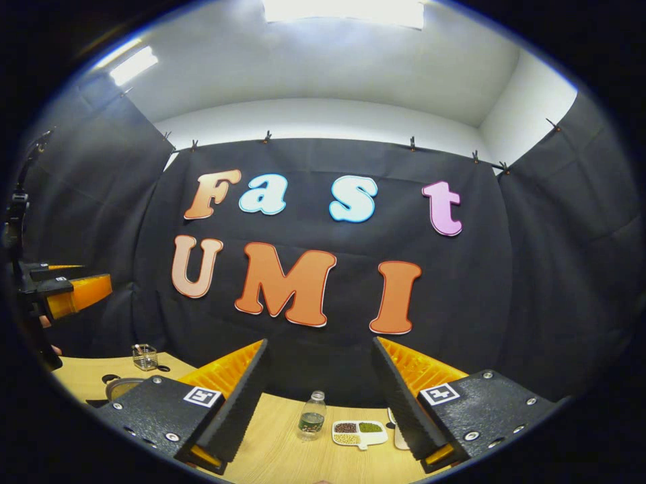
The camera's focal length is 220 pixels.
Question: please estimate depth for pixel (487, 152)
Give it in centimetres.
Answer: 105.9

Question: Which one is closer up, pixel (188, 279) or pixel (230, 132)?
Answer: pixel (188, 279)

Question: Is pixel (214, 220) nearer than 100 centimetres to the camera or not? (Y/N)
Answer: Y.

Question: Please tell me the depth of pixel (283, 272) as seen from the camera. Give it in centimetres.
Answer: 62.1

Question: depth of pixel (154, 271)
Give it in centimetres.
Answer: 69.7

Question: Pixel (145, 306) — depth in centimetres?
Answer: 63.1

